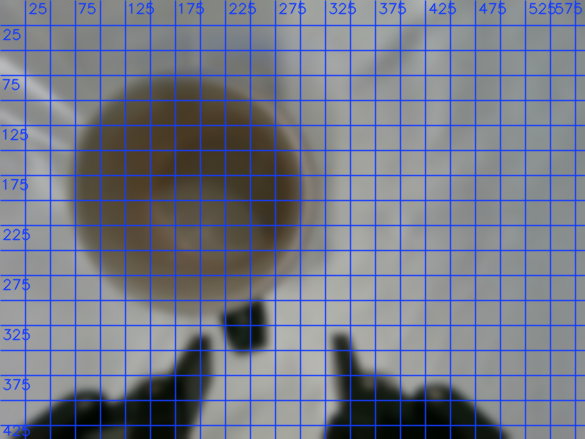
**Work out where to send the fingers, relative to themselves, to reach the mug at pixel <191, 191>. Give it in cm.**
Left: 5.0 centimeters, up: 7.1 centimeters, forward: 5.8 centimeters.

